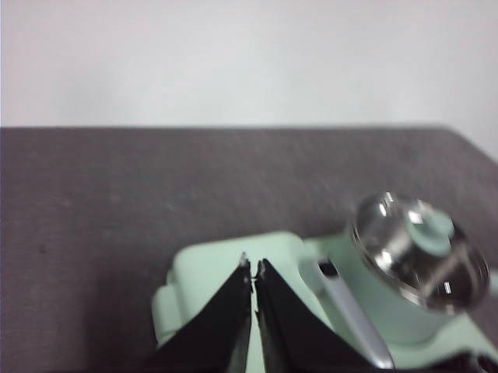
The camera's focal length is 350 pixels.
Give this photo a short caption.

Gripper over a mint-green appliance-like object

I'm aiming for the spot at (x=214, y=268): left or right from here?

Left

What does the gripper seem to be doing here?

It seems to be reaching toward a pale green item on the table, perhaps to handle part of it.

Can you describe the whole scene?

A black gripper reaches in from the bottom edge over a pale green object on a dark brown surface. To the right is a shiny, rounded metal piece with a pale green knob, and a silver bar lies nearby. The background beyond the surface is plain and light grey, and the picture is a little blurry.

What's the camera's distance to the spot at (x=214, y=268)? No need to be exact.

380 mm

